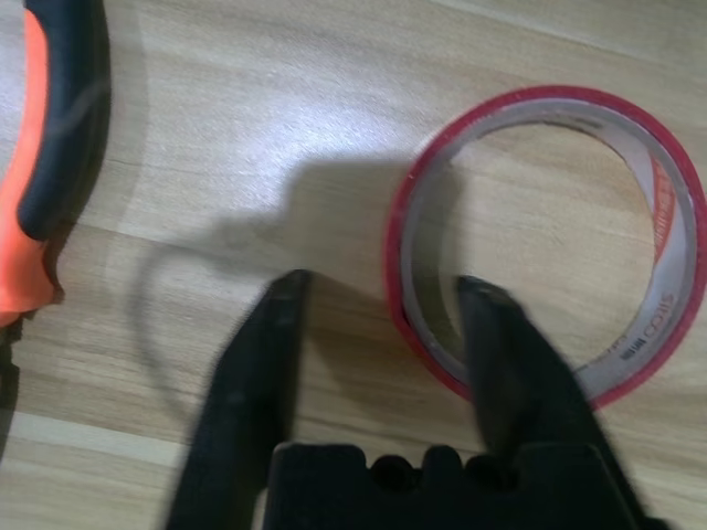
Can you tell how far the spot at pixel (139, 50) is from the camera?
Around 11.8 centimeters
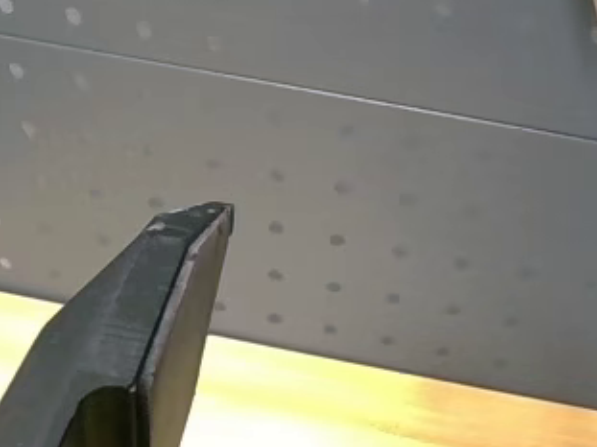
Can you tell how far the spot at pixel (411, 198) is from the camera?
Around 26.4 centimeters
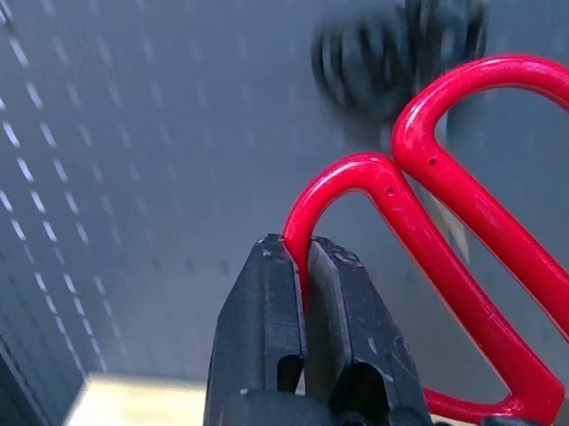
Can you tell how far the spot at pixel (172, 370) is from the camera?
Around 38.6 centimeters
